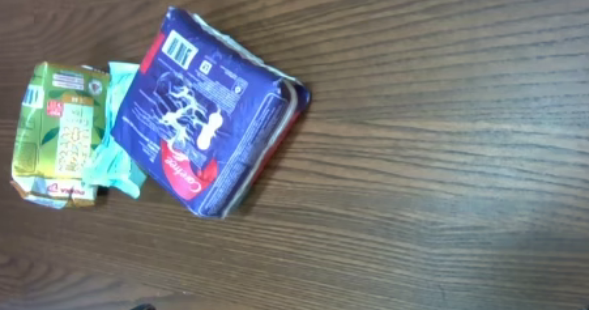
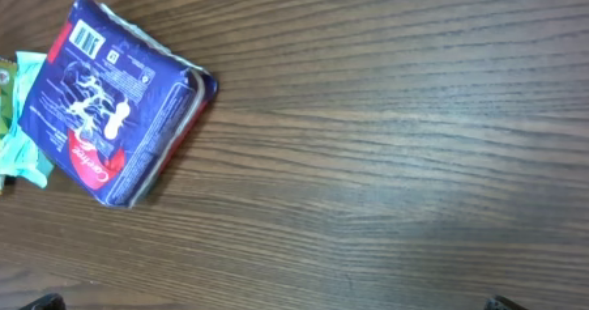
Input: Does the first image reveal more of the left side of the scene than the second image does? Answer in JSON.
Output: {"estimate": "yes"}
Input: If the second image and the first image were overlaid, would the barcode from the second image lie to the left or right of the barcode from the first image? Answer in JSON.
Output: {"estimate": "left"}
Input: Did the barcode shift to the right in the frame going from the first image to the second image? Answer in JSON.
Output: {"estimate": "no"}
